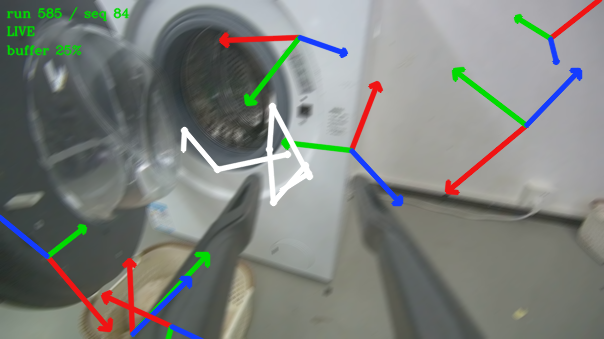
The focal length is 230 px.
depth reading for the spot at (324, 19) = 353 millimeters.
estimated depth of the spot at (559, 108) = 714 millimeters.
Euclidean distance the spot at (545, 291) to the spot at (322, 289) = 642 millimeters.
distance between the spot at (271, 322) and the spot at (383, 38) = 921 millimeters.
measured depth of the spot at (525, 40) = 668 millimeters.
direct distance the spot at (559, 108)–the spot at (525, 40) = 258 millimeters.
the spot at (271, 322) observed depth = 558 millimeters.
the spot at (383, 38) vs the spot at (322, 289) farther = The spot at (383, 38).
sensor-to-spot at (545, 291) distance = 618 millimeters.
